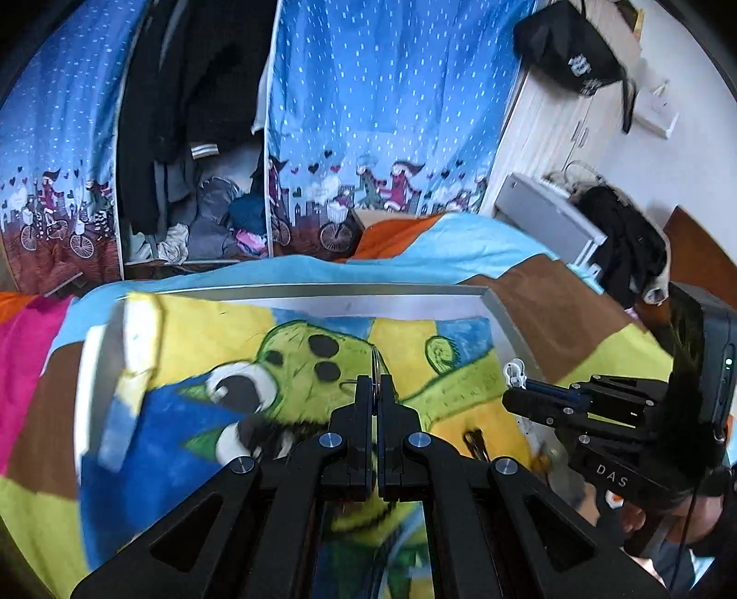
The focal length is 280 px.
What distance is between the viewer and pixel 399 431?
0.279 ft

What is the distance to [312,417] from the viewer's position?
0.182 m

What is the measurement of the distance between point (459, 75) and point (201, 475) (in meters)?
0.851

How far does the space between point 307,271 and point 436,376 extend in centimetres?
19.5

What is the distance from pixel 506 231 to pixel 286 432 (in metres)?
0.428

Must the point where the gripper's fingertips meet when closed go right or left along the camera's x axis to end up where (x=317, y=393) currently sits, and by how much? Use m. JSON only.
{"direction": "left", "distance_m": 0.038}

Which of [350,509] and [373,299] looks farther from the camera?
[373,299]

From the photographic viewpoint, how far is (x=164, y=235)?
27.76 inches

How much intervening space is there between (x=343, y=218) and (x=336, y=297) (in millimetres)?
579

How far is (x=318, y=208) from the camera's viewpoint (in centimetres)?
71.7

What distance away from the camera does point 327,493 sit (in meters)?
0.066

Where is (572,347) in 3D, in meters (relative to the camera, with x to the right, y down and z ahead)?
(0.260, 0.047, 0.293)

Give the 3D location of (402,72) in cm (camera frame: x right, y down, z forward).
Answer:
(7.9, -57.9, 50.3)

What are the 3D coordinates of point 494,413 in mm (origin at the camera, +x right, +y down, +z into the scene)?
(114, 94, 229)

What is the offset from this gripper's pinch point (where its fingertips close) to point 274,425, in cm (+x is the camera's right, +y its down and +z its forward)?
(-6.3, 4.2, 3.9)

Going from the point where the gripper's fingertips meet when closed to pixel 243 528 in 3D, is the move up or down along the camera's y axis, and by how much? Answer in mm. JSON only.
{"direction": "down", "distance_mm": 17}

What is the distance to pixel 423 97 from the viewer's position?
1.804 feet

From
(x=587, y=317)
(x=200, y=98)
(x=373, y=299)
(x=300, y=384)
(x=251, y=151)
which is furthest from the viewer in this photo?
(x=251, y=151)

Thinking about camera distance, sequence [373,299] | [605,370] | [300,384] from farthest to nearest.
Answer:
[605,370] > [373,299] > [300,384]

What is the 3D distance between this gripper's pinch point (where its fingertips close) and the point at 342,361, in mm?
90

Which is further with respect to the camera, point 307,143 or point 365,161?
point 365,161

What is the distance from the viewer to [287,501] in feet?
0.175

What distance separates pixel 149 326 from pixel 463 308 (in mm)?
286

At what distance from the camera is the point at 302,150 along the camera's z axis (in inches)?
22.88

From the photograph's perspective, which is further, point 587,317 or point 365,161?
point 365,161

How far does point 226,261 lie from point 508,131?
1.005 metres

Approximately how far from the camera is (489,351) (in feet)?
0.901
